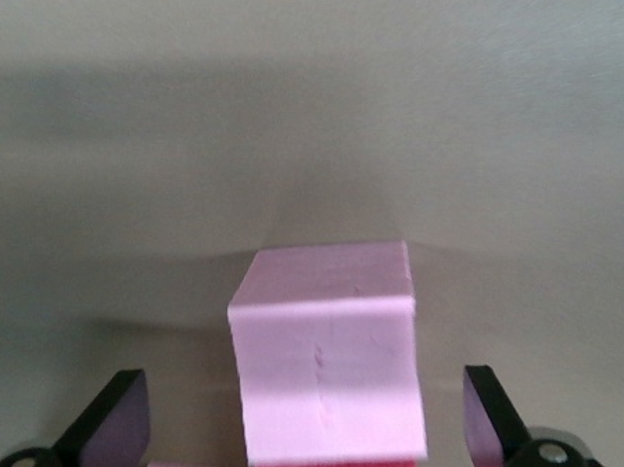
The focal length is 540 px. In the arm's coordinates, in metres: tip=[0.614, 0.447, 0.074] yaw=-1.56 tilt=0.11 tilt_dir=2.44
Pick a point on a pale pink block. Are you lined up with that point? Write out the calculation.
Pale pink block: pixel (326, 360)
Where the gripper would land: (312, 350)
Offset right in the picture: about 0.005 m
Offset up in the picture: about -0.004 m
Picture right, in the arm's axes = (cos(yaw), sin(yaw)) = (cos(-1.56), sin(-1.56)) = (0.011, -1.000)
Picture up, in the arm's axes = (-sin(yaw), cos(yaw)) = (1.000, 0.011)
Move = offset right * picture right + offset up * picture up = 0.005 * (0.011, -1.000) + (-0.004) * (1.000, 0.011) = (-0.004, -0.005) m
Goal = tip + move = (0.614, 0.447) + (-0.004, -0.005) = (0.610, 0.442) m
Distance to move = sqrt((-0.004)^2 + (-0.005)^2) = 0.006 m
Lined up (within 0.02 m)? 0.006 < 0.02, so yes
